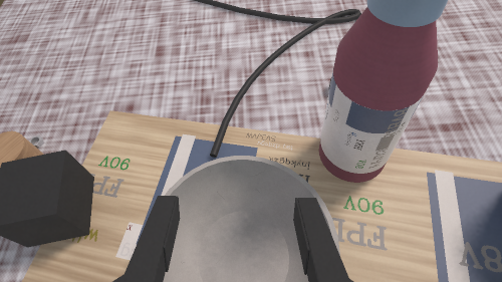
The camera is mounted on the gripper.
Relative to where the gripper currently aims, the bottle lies 6.5 cm right and 4.5 cm up.
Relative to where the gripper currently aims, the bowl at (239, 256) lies 0.2 cm right and 8.4 cm down.
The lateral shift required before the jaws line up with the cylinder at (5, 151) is 17.0 cm left.
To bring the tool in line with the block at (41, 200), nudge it left.
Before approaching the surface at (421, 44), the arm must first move 7.7 cm right and 5.5 cm up.
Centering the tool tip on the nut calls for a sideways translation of 17.2 cm left.
